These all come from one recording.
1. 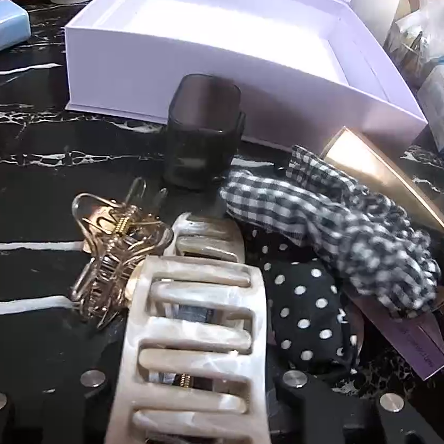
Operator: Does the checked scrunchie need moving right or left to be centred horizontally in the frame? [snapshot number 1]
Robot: left
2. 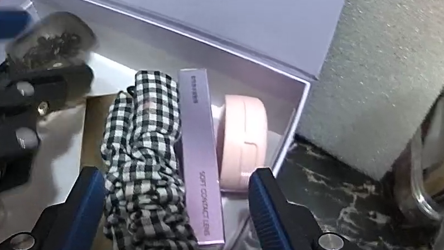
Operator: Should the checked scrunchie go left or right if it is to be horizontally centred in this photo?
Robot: right
